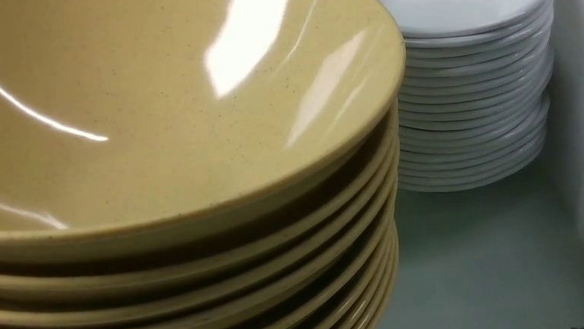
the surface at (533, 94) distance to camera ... 16.0 inches
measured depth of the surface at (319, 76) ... 12.4 inches
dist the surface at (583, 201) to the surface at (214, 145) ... 8.8 inches
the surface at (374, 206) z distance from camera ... 9.8 inches
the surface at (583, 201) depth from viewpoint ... 15.9 inches
